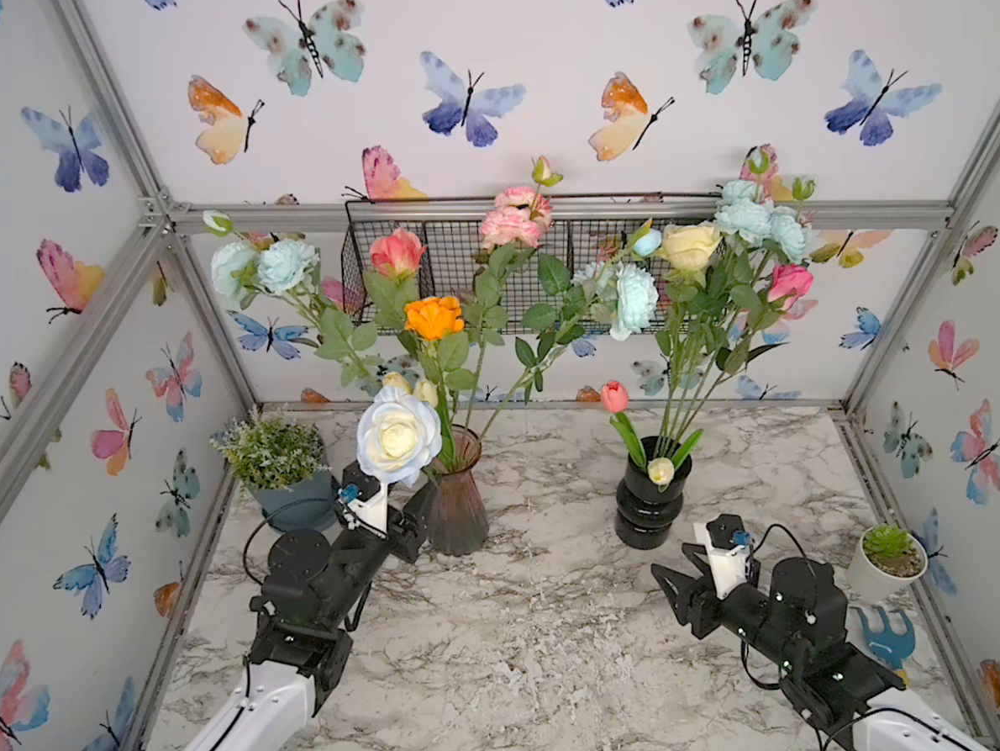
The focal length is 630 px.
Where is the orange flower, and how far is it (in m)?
(434, 317), 0.814 m
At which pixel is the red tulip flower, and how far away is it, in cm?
(616, 397), 82.3 cm
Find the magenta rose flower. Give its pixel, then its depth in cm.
(791, 282), 78.2 cm
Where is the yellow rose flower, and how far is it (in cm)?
(687, 247), 78.5 cm
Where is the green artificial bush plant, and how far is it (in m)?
(271, 452), 0.935 m
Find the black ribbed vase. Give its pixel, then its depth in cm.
(652, 485), 78.7 cm
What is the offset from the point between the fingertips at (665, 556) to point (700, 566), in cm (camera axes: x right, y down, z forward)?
4.2, 1.2, -0.5
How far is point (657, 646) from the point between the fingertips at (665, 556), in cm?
19.1
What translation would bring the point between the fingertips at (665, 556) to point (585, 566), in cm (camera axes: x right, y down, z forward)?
-8.3, 4.5, 20.1
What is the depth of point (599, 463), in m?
1.153
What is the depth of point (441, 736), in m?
0.848
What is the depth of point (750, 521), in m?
1.065
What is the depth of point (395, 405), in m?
0.602
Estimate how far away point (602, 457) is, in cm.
115.4
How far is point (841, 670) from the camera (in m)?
0.617
